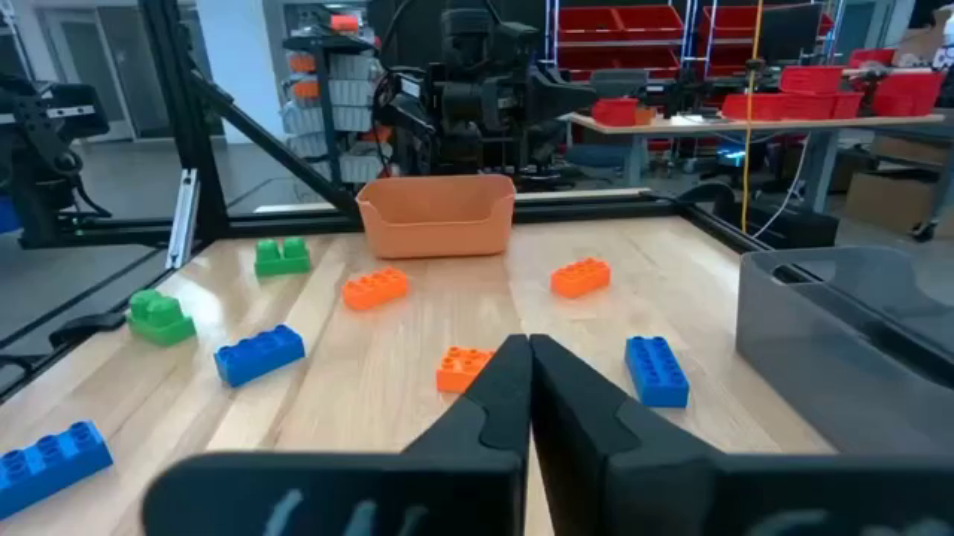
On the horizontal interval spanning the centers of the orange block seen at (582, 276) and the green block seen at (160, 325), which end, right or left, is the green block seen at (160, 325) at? left
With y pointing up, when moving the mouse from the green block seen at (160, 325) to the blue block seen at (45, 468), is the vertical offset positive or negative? negative
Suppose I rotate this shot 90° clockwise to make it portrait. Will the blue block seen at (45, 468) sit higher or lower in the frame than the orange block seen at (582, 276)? higher
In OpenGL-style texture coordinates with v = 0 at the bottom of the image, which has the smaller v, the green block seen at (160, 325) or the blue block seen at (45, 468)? the blue block
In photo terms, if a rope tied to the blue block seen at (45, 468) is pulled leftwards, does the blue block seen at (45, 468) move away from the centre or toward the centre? away from the centre
